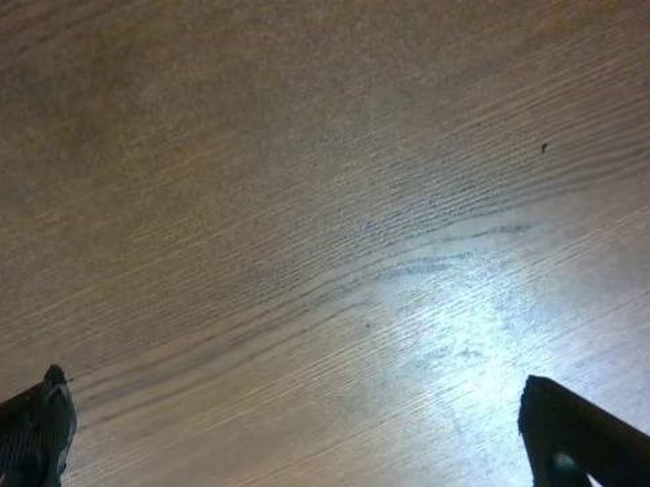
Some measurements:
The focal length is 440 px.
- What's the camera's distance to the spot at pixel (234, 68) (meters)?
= 0.187
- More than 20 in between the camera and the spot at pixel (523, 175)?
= No
